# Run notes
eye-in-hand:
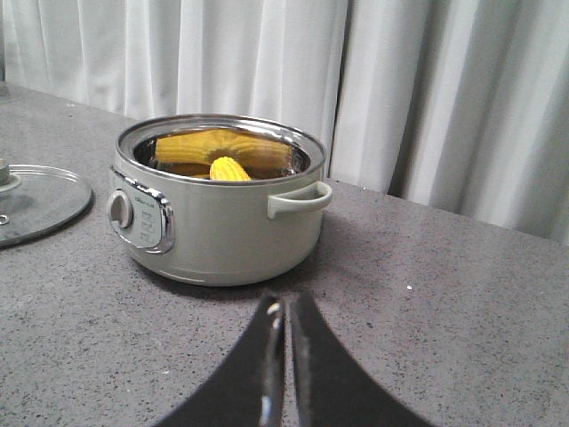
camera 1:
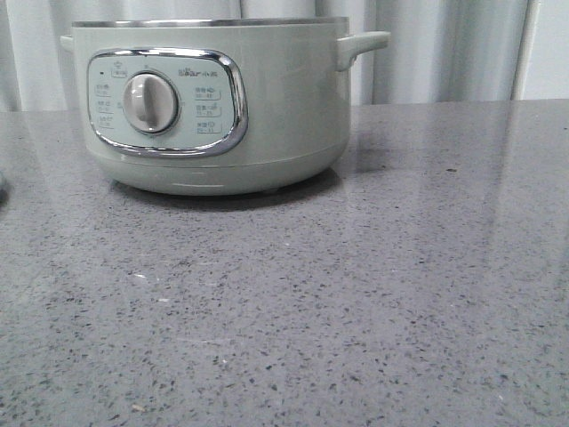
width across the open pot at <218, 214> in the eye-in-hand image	22.5 centimeters
